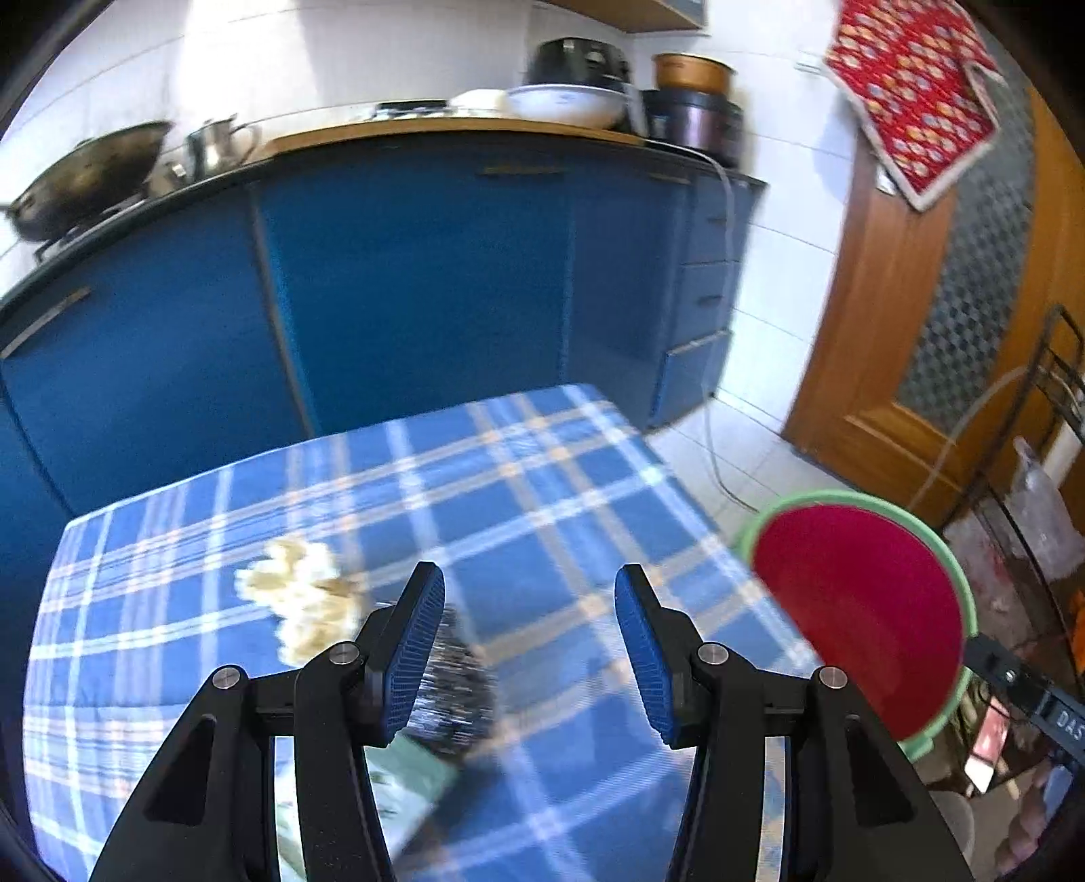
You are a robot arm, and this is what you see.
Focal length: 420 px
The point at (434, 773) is 1.0 inches above the table.
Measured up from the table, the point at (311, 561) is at 1.6 inches.
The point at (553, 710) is 0.0 inches above the table.
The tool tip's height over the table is 3.2 inches.
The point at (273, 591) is 1.3 inches above the table.
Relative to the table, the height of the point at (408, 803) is 1.0 inches.
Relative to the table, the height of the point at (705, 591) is 0.0 inches.
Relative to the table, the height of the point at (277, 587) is 1.4 inches.
